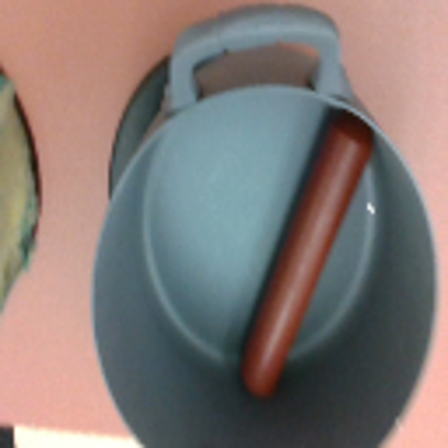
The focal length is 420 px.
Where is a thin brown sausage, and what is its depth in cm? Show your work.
Position in the image: (344, 152)
Endpoints: (283, 247), (322, 262)
Size in pixels = sqrt((322 - 283)^2 + (262 - 247)^2) = 42 px
Actual size ≈ 1.7 cm
Distance = focal length * actual size / size in pixels = 420 * 1.7 / 42 = 17.0 cm
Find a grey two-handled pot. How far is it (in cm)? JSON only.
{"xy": [215, 148], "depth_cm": 18.8}
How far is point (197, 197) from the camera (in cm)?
19.5
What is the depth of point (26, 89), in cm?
19.5
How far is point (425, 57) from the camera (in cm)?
18.3
